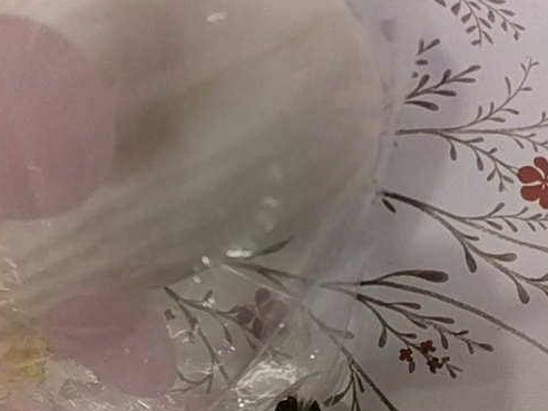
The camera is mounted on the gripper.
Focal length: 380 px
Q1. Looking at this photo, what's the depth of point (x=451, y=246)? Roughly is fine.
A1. 9 centimeters, roughly.

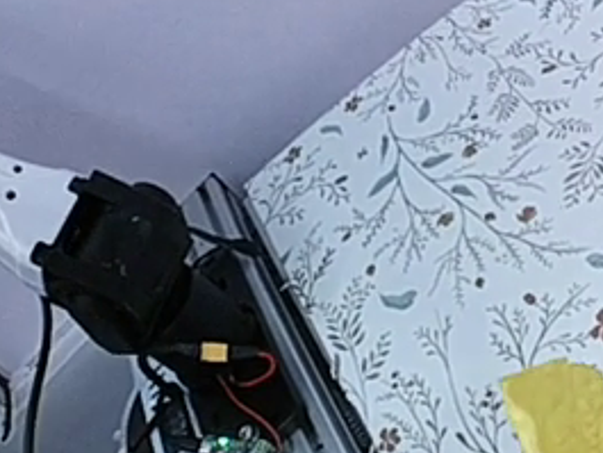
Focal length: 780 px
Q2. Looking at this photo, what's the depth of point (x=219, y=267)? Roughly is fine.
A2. 57 centimeters, roughly.

